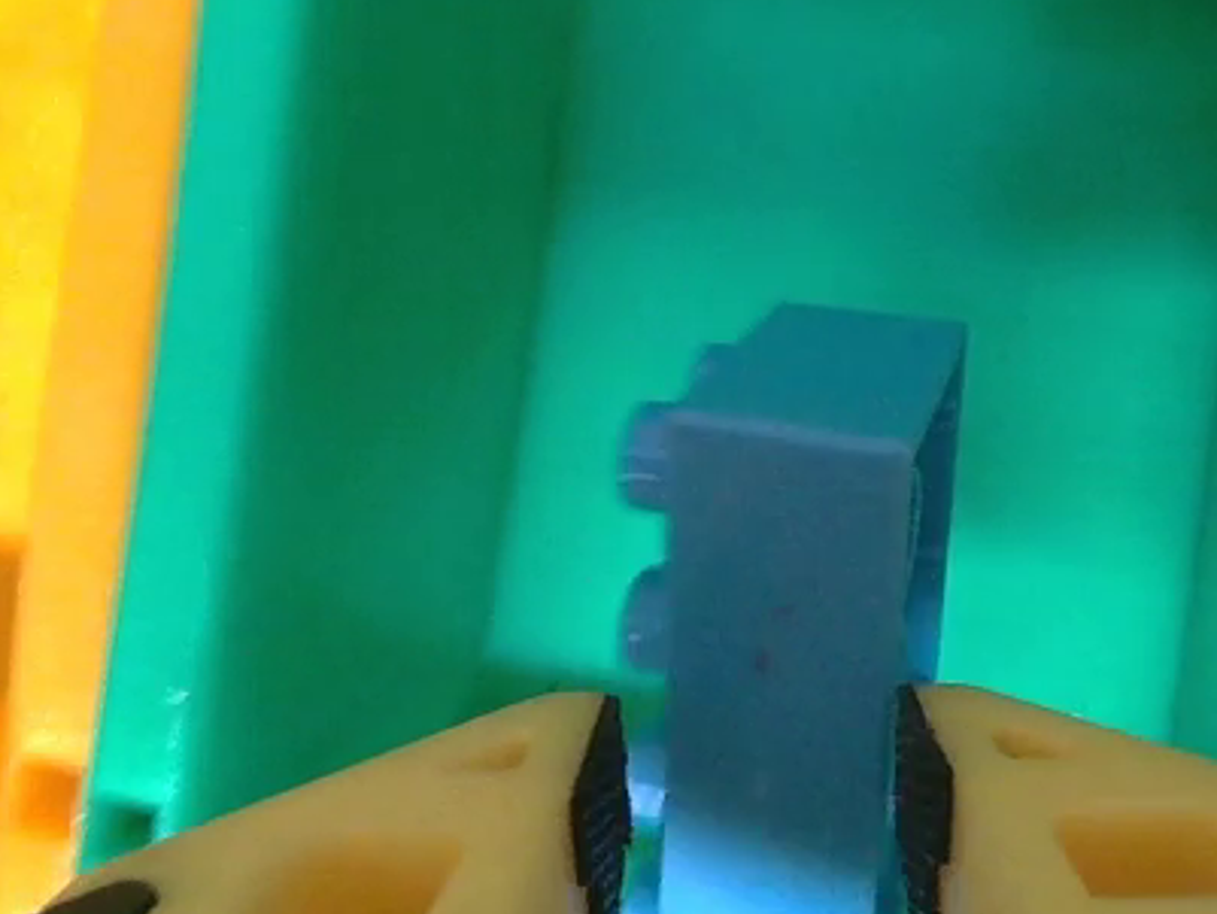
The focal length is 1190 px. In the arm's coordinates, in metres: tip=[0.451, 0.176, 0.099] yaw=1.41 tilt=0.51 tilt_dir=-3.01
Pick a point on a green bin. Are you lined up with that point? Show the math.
Green bin: at (417, 171)
Going straight down, the gripper lands at: (761, 742)
Gap right in the image ~ -0.042 m
Gap up in the image ~ 0.051 m
Image right, in the arm's axes = (cos(yaw), sin(yaw)) = (cos(1.41), sin(1.41)) = (0.160, 0.987)
Image up, in the arm's axes = (-sin(yaw), cos(yaw)) = (-0.987, 0.160)
Move = gap right * image right + gap up * image up = -0.042 * (0.160, 0.987) + 0.051 * (-0.987, 0.160) = (-0.057, -0.033) m
New position = tip + move = (0.451, 0.176) + (-0.057, -0.033) = (0.394, 0.143) m
Length of the move = sqrt((-0.057)**2 + (-0.033)**2) = 0.066 m
Lined up (within 0.02 m)? 0.066 >= 0.02, so no
